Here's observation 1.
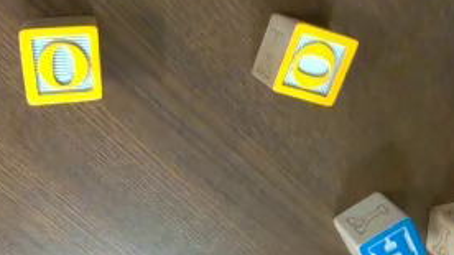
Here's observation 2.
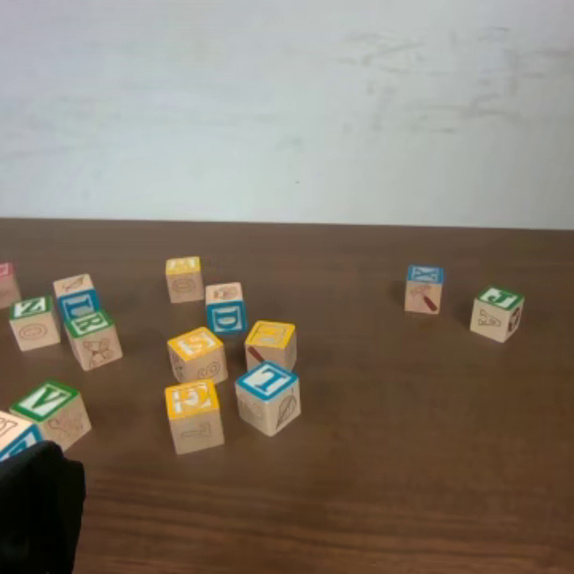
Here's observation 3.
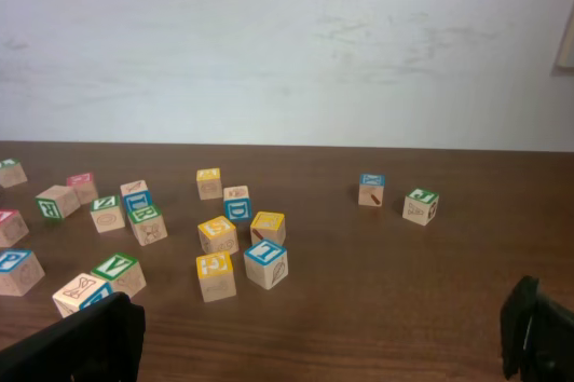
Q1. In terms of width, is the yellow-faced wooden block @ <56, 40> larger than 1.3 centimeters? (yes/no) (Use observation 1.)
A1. Yes

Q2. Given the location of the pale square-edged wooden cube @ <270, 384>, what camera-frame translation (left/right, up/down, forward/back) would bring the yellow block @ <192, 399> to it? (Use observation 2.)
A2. 4.7 centimeters to the right, 0.7 centimeters up and 1.1 centimeters forward

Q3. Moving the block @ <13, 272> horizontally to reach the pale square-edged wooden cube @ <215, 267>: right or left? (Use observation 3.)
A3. Right

